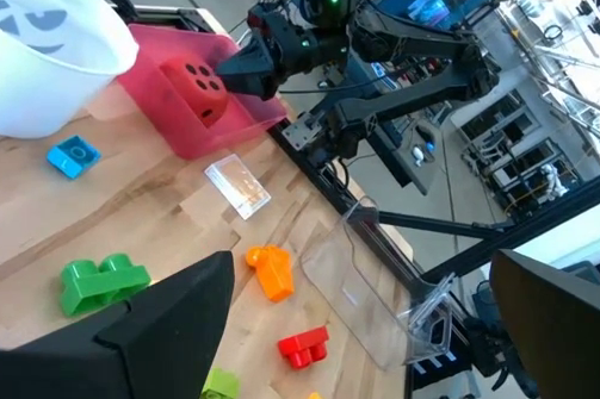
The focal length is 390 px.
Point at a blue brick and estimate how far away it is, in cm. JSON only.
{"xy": [73, 156], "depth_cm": 37.9}
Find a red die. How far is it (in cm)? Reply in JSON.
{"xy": [187, 70], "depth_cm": 52.0}
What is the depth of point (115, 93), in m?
0.503
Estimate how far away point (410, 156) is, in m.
1.255
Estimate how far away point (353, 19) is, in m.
0.556
